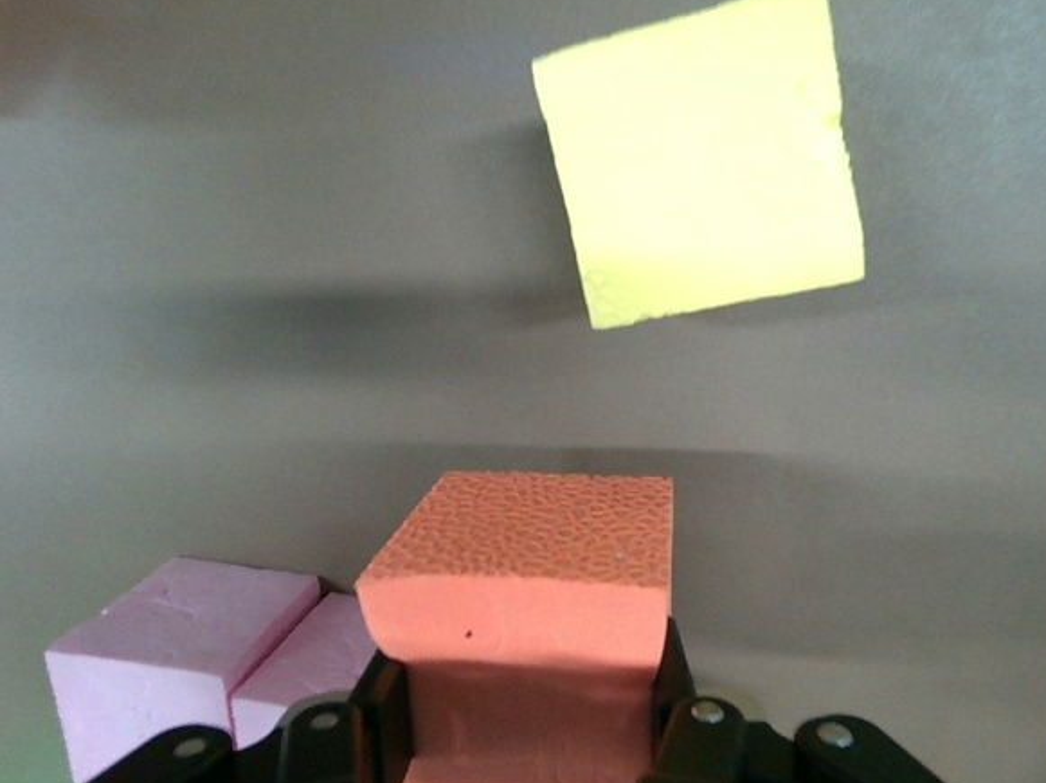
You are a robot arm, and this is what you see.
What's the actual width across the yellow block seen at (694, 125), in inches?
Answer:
about 2.2 inches
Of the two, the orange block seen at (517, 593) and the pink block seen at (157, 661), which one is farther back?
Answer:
the pink block
